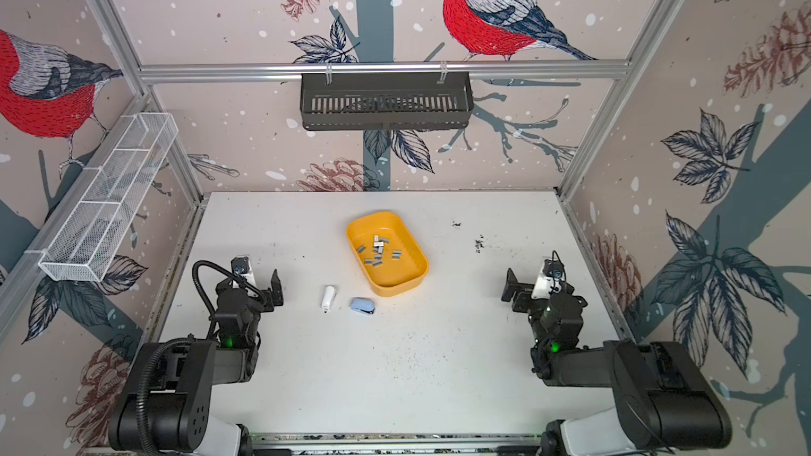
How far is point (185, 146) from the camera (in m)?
1.14
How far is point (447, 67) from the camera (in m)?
0.92
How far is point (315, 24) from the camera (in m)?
0.89
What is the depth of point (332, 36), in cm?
91.5
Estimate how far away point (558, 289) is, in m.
0.78
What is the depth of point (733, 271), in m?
0.68
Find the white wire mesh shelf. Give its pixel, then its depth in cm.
(84, 244), 71.9 cm
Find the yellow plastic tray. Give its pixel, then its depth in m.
(391, 259), 1.072 m
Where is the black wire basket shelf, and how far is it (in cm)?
(343, 104), 108.0 cm
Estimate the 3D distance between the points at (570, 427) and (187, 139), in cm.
113.9
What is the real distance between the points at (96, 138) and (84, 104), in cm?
7.7
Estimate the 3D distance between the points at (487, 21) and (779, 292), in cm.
73.9
